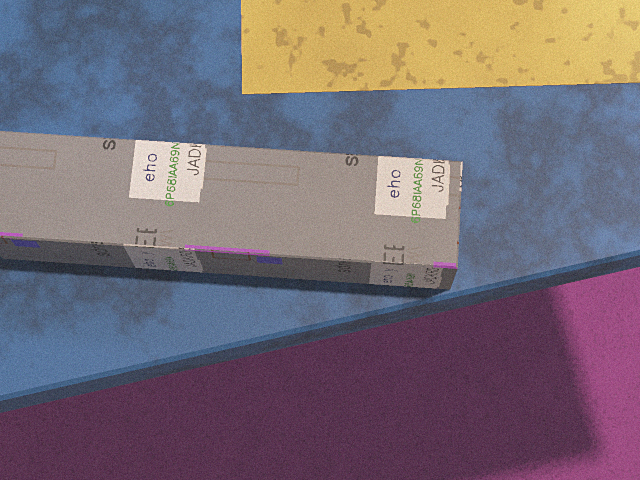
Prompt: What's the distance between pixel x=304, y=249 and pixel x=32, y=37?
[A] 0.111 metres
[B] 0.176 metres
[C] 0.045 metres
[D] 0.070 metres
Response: [B] 0.176 metres

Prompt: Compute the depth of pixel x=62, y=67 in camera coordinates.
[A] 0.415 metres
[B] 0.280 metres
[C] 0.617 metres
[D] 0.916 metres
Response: [C] 0.617 metres

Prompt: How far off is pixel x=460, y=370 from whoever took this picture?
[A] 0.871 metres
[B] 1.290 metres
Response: [B] 1.290 metres

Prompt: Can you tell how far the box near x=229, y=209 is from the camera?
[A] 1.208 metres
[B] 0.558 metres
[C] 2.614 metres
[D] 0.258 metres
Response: [B] 0.558 metres

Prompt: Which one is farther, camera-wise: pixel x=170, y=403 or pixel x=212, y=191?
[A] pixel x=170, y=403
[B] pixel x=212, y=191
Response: [A] pixel x=170, y=403

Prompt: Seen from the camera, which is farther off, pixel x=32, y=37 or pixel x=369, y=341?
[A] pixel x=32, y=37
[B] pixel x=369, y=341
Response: [B] pixel x=369, y=341

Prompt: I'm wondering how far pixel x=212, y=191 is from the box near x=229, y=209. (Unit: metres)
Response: 0.011 metres

